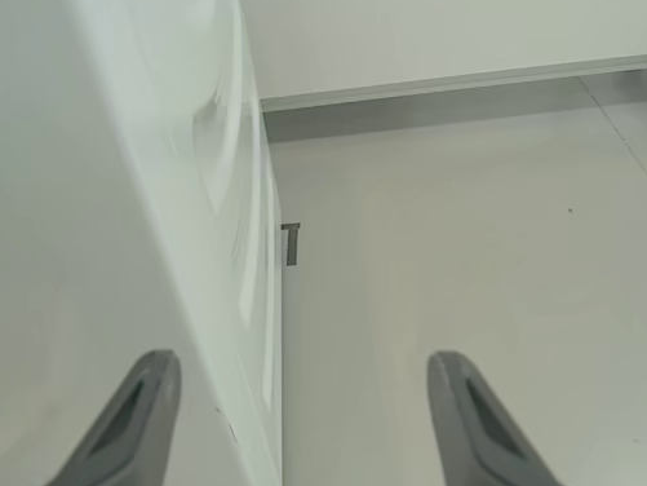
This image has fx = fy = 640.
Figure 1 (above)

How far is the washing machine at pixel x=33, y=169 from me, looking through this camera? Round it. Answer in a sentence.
The estimated depth of the washing machine at pixel x=33, y=169 from the camera is 21 centimetres.

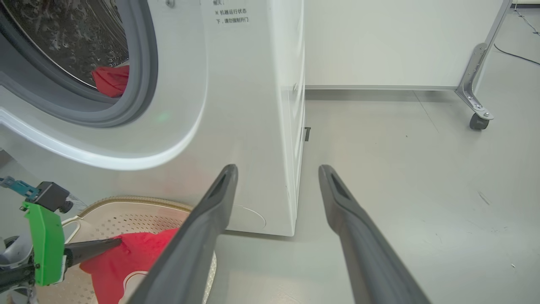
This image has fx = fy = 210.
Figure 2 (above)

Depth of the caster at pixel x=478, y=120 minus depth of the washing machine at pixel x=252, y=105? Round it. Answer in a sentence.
The caster at pixel x=478, y=120 is farther from the camera than the washing machine at pixel x=252, y=105 by 39 centimetres.

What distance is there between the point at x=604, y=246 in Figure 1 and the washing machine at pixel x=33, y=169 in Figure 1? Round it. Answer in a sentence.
The washing machine at pixel x=33, y=169 in Figure 1 lies at a distance from the point at x=604, y=246 in Figure 1 of about 58 centimetres.

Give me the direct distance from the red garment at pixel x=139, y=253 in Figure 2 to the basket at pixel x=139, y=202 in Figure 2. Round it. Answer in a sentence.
The estimated distance from the basket at pixel x=139, y=202 in Figure 2 to the red garment at pixel x=139, y=253 in Figure 2 is 9 centimetres.

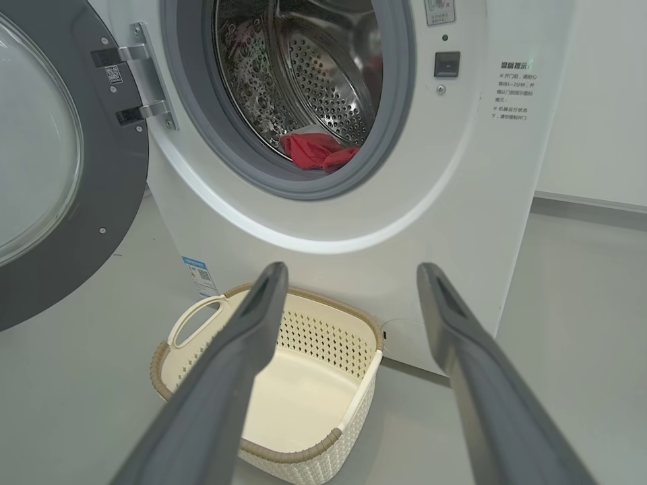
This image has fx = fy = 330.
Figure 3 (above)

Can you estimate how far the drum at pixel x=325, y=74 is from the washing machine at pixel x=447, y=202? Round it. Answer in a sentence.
In the real scene, the washing machine at pixel x=447, y=202 and the drum at pixel x=325, y=74 are separated by 47 centimetres, point to point.

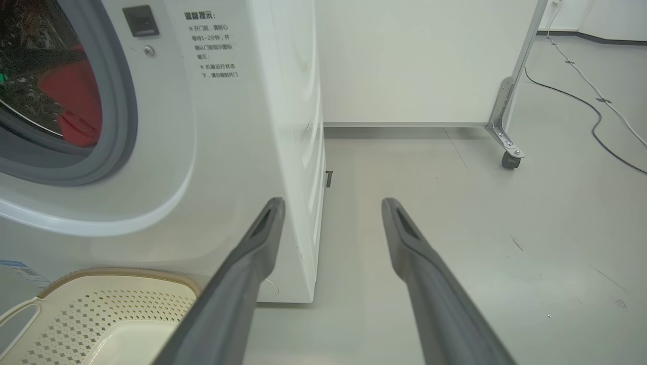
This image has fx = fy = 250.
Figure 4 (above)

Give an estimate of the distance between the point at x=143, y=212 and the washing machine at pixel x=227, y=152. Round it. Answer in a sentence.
The estimated distance from the washing machine at pixel x=227, y=152 to the point at x=143, y=212 is 17 centimetres.

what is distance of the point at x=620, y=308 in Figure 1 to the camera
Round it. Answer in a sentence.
Measured from the camera, the point at x=620, y=308 in Figure 1 is 58 centimetres away.

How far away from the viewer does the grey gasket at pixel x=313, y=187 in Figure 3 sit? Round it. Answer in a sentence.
Along the camera's viewing axis, the grey gasket at pixel x=313, y=187 in Figure 3 is 41 centimetres out.

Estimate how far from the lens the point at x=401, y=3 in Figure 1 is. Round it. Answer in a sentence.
The camera's distance to the point at x=401, y=3 in Figure 1 comes out to 75 centimetres.

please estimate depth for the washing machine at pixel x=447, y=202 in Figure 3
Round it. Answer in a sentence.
From where the picture was taken, the washing machine at pixel x=447, y=202 in Figure 3 is about 32 centimetres away.

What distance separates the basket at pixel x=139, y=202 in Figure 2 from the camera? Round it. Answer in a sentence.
In camera coordinates, the basket at pixel x=139, y=202 in Figure 2 has a depth of 38 centimetres.

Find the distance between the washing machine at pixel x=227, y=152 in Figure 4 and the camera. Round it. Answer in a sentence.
The camera sees the washing machine at pixel x=227, y=152 in Figure 4 at a depth of 22 centimetres.

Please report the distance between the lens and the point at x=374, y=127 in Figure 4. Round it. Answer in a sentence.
Looking through the camera, the point at x=374, y=127 in Figure 4 is about 91 centimetres away.

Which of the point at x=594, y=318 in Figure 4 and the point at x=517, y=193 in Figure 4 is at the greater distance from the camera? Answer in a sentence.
As for the point at x=594, y=318 in Figure 4 and the point at x=517, y=193 in Figure 4, the farther away is the point at x=517, y=193 in Figure 4.

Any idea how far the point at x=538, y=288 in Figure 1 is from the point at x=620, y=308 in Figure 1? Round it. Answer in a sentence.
The point at x=538, y=288 in Figure 1 and the point at x=620, y=308 in Figure 1 are 7 centimetres apart.

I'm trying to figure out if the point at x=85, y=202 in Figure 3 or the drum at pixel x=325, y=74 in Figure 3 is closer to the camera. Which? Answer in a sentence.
In the depth comparison of the point at x=85, y=202 in Figure 3 and the drum at pixel x=325, y=74 in Figure 3, the closer one is the point at x=85, y=202 in Figure 3.

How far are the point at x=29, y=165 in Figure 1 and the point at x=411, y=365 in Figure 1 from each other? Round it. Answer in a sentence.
The distance from the point at x=29, y=165 in Figure 1 to the point at x=411, y=365 in Figure 1 is 40 centimetres.

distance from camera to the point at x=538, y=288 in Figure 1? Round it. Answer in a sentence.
The point at x=538, y=288 in Figure 1 is at a depth of 61 centimetres.

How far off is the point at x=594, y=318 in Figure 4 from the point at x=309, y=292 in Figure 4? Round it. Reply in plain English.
Straight-line distance, the point at x=309, y=292 in Figure 4 to the point at x=594, y=318 in Figure 4: 48 centimetres.

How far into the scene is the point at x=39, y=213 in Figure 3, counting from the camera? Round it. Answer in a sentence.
The z-distance from the camera to the point at x=39, y=213 in Figure 3 is 35 centimetres.

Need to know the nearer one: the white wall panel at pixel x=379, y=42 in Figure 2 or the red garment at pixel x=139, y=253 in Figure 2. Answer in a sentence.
Of the white wall panel at pixel x=379, y=42 in Figure 2 and the red garment at pixel x=139, y=253 in Figure 2, the shallower in depth is the red garment.

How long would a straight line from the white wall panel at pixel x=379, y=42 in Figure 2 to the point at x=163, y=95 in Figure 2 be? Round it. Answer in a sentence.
The segment joining the white wall panel at pixel x=379, y=42 in Figure 2 and the point at x=163, y=95 in Figure 2 has a length of 67 centimetres.

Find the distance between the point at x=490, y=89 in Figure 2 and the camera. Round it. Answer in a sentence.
The scene depth at the point at x=490, y=89 in Figure 2 is 77 centimetres.

